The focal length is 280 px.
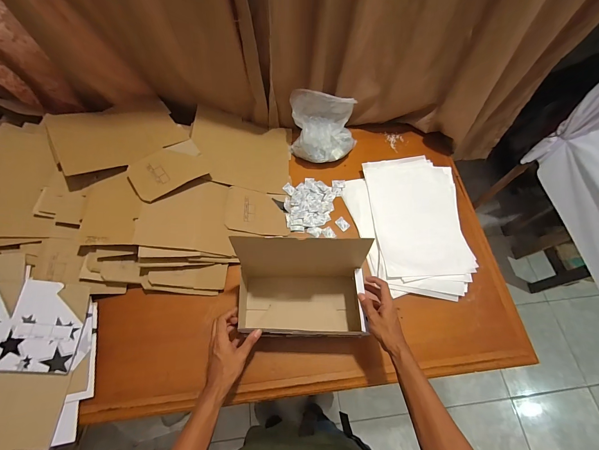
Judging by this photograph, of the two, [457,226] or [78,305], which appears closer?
[78,305]

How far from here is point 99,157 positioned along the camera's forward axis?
0.74 m

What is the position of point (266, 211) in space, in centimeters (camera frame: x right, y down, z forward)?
(-9.7, -3.9, 81.5)

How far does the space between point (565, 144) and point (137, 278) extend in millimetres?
1322

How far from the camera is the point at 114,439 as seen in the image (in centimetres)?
122.0

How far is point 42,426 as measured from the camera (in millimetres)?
599

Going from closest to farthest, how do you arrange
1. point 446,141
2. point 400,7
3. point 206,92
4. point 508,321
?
point 400,7 < point 508,321 < point 206,92 < point 446,141

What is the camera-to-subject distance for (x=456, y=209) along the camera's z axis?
2.803 ft

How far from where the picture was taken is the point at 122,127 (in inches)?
32.09

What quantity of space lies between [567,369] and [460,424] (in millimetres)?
655

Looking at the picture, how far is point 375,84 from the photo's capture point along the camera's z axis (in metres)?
0.82

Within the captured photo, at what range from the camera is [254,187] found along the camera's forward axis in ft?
2.74

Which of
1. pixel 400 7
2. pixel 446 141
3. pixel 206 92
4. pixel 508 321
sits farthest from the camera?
pixel 446 141

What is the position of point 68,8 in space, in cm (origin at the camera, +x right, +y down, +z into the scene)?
(-51.7, -48.2, 62.5)

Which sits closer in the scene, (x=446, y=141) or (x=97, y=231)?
(x=97, y=231)

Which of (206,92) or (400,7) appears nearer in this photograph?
(400,7)

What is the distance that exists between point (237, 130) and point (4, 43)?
1.950ft

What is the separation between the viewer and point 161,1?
598 millimetres

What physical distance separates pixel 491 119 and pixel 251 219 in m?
0.87

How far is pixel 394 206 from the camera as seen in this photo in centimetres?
83.5

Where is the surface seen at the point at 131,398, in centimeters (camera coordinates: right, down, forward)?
(-38.7, 40.0, 64.6)

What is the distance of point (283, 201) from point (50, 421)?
73.1 centimetres

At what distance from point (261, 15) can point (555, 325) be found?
1982 millimetres
